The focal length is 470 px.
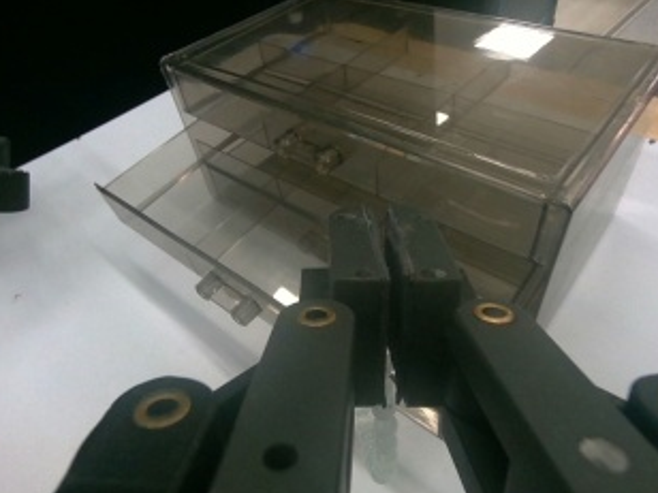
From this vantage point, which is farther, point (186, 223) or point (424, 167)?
point (186, 223)

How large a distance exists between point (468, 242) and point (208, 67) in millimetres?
178

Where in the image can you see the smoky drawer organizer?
(447, 129)

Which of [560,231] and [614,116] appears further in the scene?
[614,116]

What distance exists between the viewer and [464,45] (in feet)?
0.843

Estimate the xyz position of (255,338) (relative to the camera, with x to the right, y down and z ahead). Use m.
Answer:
(-0.040, 0.050, 0.254)

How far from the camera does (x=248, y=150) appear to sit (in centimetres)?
26.8

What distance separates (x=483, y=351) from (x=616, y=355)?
0.652 ft

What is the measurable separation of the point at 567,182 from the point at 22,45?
0.787 meters

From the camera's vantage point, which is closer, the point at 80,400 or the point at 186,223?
the point at 80,400

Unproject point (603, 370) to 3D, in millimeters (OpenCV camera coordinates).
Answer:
(130, 59, 215)

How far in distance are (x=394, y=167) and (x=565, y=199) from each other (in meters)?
0.068

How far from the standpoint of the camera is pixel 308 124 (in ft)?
0.692

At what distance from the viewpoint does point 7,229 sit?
0.346m

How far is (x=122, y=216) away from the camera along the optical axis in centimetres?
26.9

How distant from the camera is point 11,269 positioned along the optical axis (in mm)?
315

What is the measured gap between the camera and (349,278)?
0.080m

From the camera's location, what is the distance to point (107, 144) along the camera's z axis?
0.419 m
